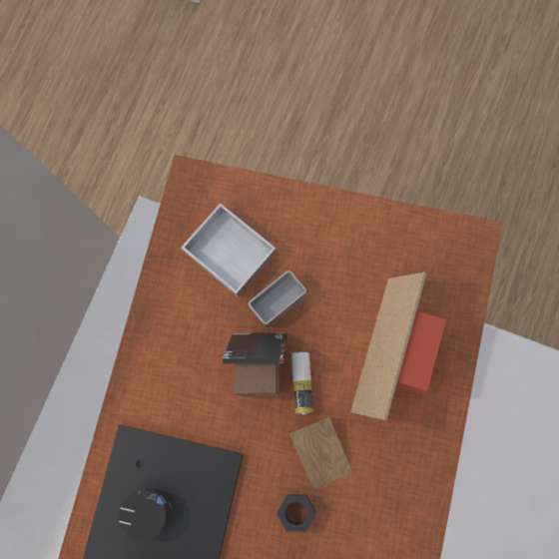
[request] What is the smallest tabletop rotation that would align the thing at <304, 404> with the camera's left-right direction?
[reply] 86°
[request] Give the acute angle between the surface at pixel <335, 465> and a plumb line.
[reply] 72°
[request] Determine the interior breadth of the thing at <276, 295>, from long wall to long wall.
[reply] 3.1 centimetres
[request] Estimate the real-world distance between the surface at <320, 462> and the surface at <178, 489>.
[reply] 16.8 centimetres
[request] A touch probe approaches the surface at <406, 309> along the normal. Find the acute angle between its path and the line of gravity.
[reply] 66°
